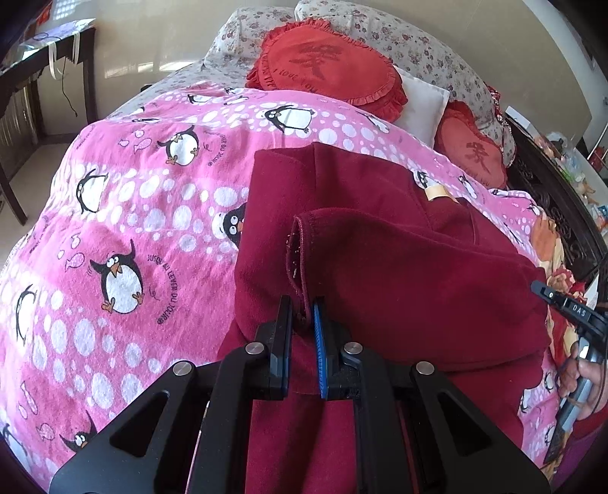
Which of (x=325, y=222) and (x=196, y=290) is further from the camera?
(x=196, y=290)

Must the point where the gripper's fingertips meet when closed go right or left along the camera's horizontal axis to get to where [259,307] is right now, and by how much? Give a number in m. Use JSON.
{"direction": "left", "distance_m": 0.024}

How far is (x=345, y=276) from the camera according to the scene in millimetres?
140

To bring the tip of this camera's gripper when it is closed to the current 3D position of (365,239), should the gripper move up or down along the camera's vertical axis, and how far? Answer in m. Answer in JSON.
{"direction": "up", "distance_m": 0.040}

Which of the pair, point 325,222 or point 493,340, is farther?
point 493,340

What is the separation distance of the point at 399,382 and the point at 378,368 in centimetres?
1.0

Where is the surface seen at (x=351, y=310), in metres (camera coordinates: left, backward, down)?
(-0.031, -0.138, 0.038)

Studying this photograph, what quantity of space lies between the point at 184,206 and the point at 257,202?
0.073m

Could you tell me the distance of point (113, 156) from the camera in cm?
16.8

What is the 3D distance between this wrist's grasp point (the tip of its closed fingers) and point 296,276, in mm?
19

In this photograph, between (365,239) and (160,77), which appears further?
(160,77)

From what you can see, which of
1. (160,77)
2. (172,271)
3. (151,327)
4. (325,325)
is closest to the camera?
(325,325)

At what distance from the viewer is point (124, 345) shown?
110 mm

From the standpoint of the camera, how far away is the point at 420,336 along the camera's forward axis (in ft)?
0.473

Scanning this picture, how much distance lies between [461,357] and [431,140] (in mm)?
711

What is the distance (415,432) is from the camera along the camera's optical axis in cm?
5.0

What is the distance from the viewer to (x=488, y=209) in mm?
297

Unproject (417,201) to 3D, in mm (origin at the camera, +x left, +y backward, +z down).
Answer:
(-110, -199, -45)

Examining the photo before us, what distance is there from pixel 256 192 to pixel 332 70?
0.514 meters

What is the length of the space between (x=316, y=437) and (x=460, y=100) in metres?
1.035

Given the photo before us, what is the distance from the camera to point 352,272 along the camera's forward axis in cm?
14.2

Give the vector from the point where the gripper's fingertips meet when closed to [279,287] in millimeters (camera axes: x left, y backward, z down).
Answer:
(12, -6, -12)

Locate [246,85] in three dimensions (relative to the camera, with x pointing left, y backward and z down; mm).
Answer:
(144, -498, -432)

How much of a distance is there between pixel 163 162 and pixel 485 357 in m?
0.346

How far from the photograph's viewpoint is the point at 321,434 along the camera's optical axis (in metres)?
0.117

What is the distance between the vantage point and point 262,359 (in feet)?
0.242

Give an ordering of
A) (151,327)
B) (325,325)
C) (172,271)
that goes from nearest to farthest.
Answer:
(325,325) → (151,327) → (172,271)
